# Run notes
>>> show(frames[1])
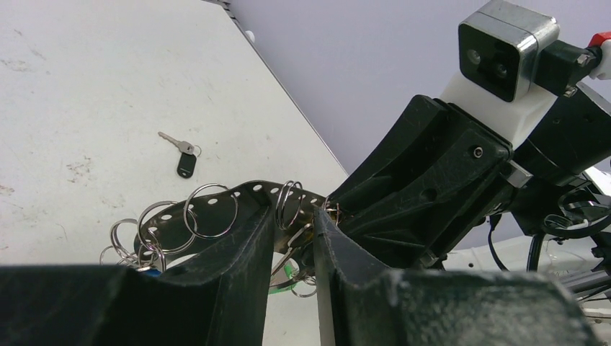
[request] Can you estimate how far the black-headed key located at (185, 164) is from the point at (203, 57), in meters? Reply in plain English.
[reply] Measured point to point, the point at (203, 57) and the black-headed key located at (185, 164) are 0.285 meters apart.
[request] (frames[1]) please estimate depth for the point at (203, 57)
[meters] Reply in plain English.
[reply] From the lens, the point at (203, 57) is about 0.611 meters away.
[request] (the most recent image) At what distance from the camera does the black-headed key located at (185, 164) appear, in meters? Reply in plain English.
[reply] Judging by eye, the black-headed key located at (185, 164) is 0.431 meters from the camera.
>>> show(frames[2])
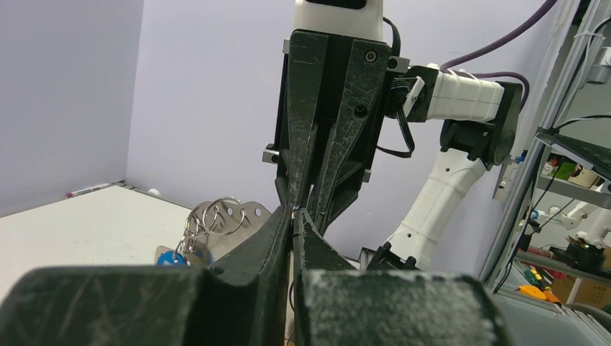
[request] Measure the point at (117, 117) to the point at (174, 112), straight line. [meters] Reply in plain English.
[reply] The point at (174, 112) lies at a distance from the point at (117, 117) of about 0.154 meters.
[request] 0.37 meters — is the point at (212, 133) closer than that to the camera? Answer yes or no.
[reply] No.
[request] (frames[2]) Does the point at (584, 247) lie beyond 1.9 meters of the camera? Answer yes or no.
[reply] No.
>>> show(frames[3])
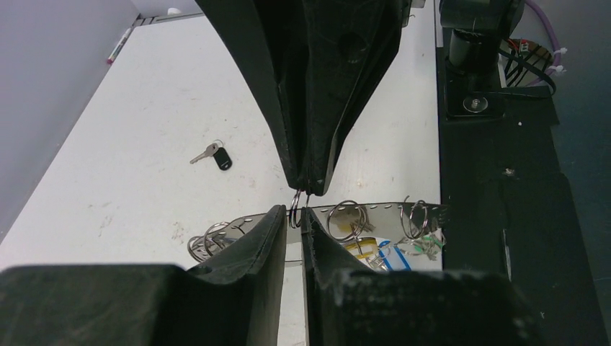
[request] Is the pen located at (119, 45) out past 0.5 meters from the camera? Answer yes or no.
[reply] Yes.
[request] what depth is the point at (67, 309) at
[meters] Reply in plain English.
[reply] Seen from the camera, the point at (67, 309) lies at a depth of 0.031 meters.
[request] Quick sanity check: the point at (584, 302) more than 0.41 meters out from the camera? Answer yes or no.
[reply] No.
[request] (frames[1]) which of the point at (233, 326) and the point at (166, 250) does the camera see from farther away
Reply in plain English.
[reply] Ranking the point at (233, 326) and the point at (166, 250) by depth, the farther comes out as the point at (166, 250).
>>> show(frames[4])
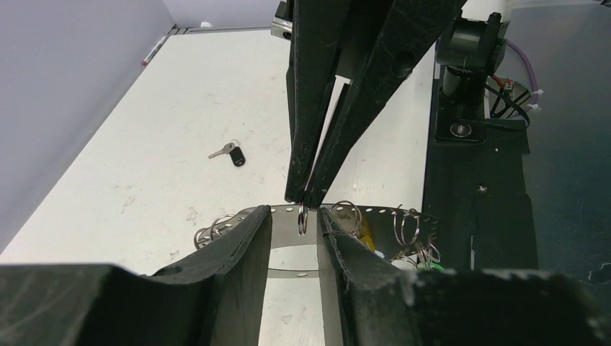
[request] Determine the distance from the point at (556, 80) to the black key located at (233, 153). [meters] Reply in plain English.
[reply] The Euclidean distance from the point at (556, 80) to the black key located at (233, 153) measures 0.554 meters.
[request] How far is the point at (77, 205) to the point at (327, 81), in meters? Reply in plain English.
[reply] The actual distance between the point at (77, 205) and the point at (327, 81) is close to 0.642 meters.
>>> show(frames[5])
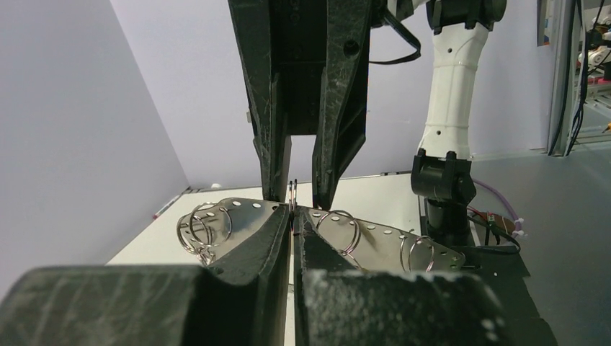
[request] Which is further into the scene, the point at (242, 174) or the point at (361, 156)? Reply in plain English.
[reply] In this photo, of the point at (242, 174) and the point at (361, 156), the more distant one is the point at (242, 174).
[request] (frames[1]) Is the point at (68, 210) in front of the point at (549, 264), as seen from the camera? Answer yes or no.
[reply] Yes.
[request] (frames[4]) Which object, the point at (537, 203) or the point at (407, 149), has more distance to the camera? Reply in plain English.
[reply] As for the point at (537, 203) and the point at (407, 149), the farther away is the point at (407, 149).
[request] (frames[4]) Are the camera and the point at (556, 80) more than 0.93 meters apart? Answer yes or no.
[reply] No.
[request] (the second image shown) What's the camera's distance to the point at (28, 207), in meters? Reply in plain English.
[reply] The camera's distance to the point at (28, 207) comes out to 0.691 meters.
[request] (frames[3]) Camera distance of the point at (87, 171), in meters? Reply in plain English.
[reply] The point at (87, 171) appears at a camera distance of 0.566 meters.
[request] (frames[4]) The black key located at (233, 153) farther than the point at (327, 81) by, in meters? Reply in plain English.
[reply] The additional distance from the camera to the black key located at (233, 153), beyond the point at (327, 81), is 0.438 meters.
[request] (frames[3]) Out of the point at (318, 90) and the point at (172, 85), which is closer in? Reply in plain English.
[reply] Of the point at (318, 90) and the point at (172, 85), the camera is closer to the point at (318, 90).
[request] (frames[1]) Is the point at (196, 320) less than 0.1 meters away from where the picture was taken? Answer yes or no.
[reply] Yes.
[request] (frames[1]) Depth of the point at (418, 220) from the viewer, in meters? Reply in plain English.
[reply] From where the picture was taken, the point at (418, 220) is about 0.196 meters away.
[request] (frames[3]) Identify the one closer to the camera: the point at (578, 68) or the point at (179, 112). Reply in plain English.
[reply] From the camera's viewpoint, the closer of the point at (578, 68) and the point at (179, 112) is the point at (578, 68).
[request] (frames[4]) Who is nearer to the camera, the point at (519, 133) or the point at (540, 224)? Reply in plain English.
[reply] For the point at (519, 133) versus the point at (540, 224), closer to the camera is the point at (540, 224).
